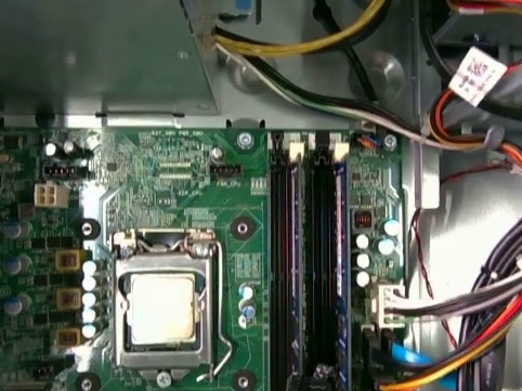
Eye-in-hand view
Q: Looking at the processor socket, how wide is it? Roughly is fine.
A: 3 cm.
